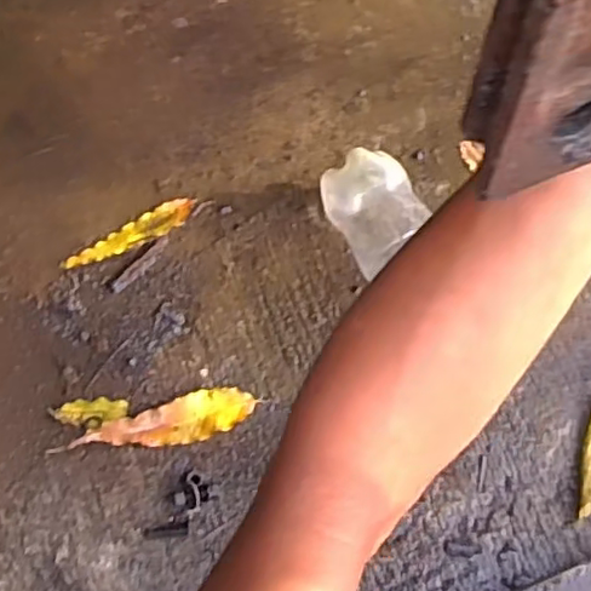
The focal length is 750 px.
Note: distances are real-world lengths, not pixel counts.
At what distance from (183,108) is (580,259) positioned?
0.725 meters

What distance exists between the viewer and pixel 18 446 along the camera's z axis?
71.8 centimetres

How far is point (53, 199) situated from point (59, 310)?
0.496 feet

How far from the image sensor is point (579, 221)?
271 mm

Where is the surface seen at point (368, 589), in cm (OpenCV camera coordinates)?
(6.7, 27.1, 68.1)

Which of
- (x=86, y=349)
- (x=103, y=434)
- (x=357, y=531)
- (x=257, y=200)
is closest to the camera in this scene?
(x=357, y=531)

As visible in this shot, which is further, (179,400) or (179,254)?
(179,254)

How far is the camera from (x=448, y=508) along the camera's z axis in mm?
715

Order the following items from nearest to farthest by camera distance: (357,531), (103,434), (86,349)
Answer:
(357,531)
(103,434)
(86,349)

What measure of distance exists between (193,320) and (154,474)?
0.549 feet

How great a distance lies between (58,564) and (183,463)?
5.77 inches

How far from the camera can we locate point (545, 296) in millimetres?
283

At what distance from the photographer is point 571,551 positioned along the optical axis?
2.294ft

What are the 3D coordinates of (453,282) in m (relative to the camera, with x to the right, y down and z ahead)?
(0.058, -0.005, 0.281)

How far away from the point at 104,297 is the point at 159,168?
18.0cm

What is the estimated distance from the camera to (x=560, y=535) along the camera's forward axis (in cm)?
70.7

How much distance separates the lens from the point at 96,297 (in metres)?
0.795

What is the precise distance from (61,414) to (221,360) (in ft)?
0.552

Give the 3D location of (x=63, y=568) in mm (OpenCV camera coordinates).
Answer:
(-214, 252, 672)

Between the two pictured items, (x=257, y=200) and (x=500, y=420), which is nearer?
(x=500, y=420)

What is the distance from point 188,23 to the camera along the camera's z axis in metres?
0.993

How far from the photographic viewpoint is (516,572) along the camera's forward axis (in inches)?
27.28
